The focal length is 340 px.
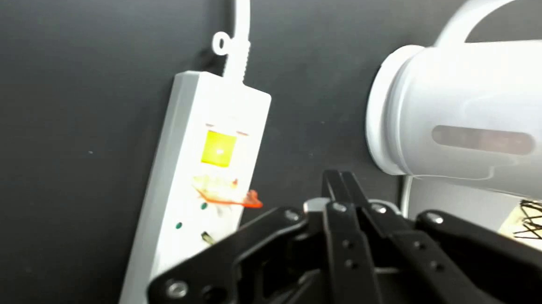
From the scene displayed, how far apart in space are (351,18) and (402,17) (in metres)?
0.076

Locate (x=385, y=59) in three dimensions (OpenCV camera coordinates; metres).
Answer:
(0.111, -0.090, 0.333)

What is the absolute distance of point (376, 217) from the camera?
0.121 m

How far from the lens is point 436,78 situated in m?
0.287

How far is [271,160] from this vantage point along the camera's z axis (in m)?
0.272

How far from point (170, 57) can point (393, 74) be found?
0.211m

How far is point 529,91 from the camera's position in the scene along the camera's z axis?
9.09 inches

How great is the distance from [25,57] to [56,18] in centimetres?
2.4

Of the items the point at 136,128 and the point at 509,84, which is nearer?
the point at 136,128

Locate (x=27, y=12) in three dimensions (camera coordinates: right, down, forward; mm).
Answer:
(-116, -67, 167)

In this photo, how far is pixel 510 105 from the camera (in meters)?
0.237

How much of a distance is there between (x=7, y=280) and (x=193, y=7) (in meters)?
0.184

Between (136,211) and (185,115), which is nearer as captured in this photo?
(185,115)

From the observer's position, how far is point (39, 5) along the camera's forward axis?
170mm

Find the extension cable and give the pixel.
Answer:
(188, 192)

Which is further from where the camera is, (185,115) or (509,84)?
(509,84)

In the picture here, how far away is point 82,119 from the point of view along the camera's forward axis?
0.189 metres

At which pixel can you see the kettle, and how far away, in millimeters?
(472, 113), 257 millimeters

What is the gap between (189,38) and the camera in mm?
216
